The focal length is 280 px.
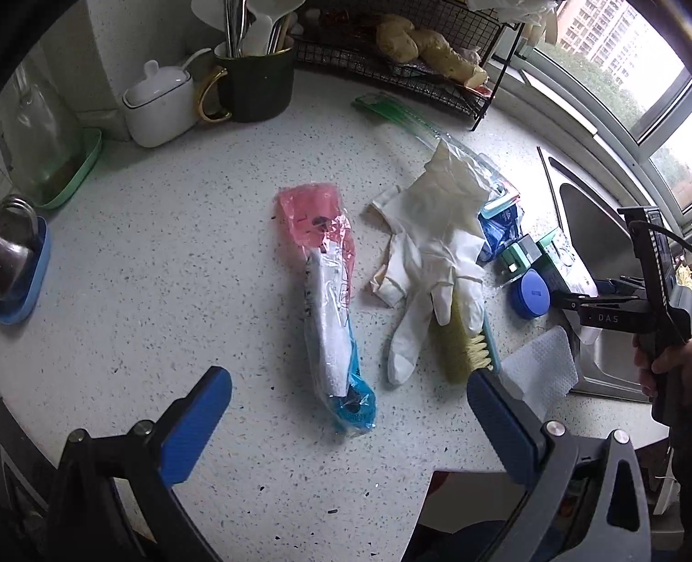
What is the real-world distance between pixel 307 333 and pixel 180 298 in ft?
0.35

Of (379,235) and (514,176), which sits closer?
(379,235)

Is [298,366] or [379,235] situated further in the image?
[379,235]

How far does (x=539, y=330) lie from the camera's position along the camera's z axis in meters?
0.24

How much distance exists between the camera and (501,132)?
0.36m

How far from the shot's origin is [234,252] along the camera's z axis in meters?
0.21

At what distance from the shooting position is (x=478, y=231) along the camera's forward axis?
0.22m

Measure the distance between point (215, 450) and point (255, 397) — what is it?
0.05 meters

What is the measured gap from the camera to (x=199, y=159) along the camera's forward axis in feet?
0.78

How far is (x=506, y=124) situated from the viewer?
1.249 ft

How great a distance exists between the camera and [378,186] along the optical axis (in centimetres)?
26.1

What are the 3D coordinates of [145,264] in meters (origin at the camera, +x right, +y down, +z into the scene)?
(-0.171, -0.015, 0.192)

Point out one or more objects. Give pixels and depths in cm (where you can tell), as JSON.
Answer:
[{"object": "dark utensil mug", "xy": [252, 86], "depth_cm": 22.1}, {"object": "wire rack", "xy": [401, 50]}, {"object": "white pot", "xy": [159, 105], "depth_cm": 18.9}, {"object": "glass jar", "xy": [37, 136]}, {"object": "scrub brush", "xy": [461, 345], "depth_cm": 18.7}, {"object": "blue coaster", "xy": [20, 281]}]

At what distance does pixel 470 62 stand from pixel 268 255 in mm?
363

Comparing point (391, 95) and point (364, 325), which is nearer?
point (364, 325)

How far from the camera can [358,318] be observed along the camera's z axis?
0.21m

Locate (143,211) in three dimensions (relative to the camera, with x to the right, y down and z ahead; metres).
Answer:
(-0.193, -0.068, 0.209)

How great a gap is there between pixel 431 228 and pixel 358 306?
0.320 ft
